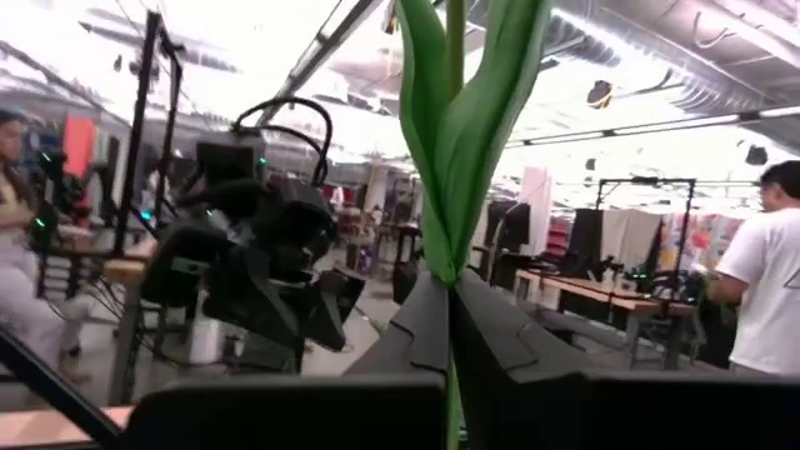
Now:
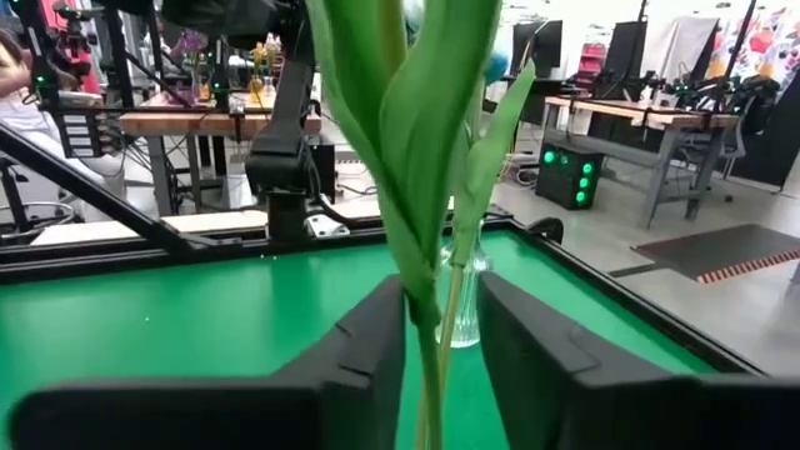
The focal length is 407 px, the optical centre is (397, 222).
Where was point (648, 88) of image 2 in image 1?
[609, 270]
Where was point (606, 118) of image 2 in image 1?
[573, 296]
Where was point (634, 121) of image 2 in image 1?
[599, 302]
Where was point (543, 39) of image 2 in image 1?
[513, 218]
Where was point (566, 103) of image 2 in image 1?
[536, 278]
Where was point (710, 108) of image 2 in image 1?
[666, 296]
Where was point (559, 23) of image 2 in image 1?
[527, 207]
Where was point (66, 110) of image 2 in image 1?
[54, 253]
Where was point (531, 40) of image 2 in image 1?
[503, 219]
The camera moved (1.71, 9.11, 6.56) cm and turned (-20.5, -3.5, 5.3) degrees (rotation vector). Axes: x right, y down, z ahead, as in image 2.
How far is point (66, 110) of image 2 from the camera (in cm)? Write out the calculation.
Same point in image 1: (54, 253)
Lens distortion: small
Without the rotation = (54, 253) rotated by (20.5, 3.5, -5.3) degrees = (85, 137)
Shift in y = 137 - 110 = 27 px
Pixels from centre = 137 - 222 = -85 px
Depth = (focal length * move down - pixels from centre * move ahead) / shift = (407 * 9.11 - (-85) * 6.56) / 27 = (3707.77 - (-557.6)) / 27 = 4265.37 / 27 = 158.0 cm
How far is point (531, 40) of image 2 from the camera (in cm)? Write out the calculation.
Same point in image 1: (503, 219)
Lens distortion: small
Without the rotation = (503, 219) rotated by (20.5, 3.5, -5.3) degrees = (531, 53)
Shift in y = 53 - 40 = 13 px
Pixels from centre = 53 - 222 = -169 px
Depth = (focal length * move down - pixels from centre * move ahead) / shift = (407 * 9.11 - (-169) * 6.56) / 13 = (3707.77 - (-1108.64)) / 13 = 4816.41 / 13 = 370.5 cm
